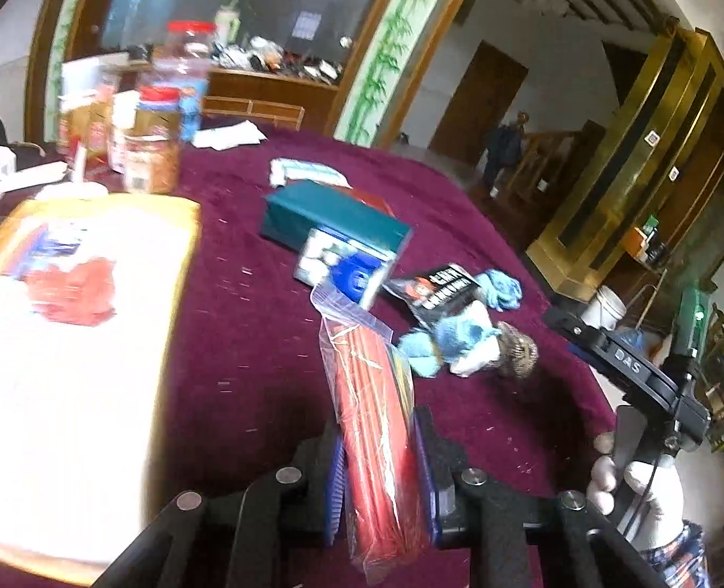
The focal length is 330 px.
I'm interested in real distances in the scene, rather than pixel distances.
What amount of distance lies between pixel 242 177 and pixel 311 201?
180 mm

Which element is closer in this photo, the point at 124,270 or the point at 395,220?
the point at 124,270

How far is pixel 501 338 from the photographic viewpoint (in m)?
0.288

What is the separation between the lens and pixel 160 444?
158mm

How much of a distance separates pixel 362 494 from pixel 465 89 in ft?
16.746

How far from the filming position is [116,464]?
0.435 feet

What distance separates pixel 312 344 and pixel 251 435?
9.5 centimetres

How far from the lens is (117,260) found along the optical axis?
21.9cm

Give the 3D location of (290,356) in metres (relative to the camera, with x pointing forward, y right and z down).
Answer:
(0.247, -0.055, 0.047)

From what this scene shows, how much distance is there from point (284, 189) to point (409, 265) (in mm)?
178

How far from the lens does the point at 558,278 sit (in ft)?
6.454

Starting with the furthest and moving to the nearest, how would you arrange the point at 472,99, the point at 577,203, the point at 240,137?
the point at 472,99, the point at 577,203, the point at 240,137

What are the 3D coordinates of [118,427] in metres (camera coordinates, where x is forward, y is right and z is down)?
(0.149, -0.152, 0.077)

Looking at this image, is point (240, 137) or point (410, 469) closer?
point (410, 469)

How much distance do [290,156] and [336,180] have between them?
0.129 meters

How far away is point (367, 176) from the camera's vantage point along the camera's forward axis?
61.0 centimetres

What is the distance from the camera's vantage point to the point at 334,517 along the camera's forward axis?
67mm

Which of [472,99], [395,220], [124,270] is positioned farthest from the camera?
[472,99]

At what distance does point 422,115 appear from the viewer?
418.0 cm

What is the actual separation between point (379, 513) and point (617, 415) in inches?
8.98

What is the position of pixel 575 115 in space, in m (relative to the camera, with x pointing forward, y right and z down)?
(3.543, 3.033, -2.716)

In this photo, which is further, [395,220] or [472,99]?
[472,99]

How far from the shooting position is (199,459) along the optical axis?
162mm
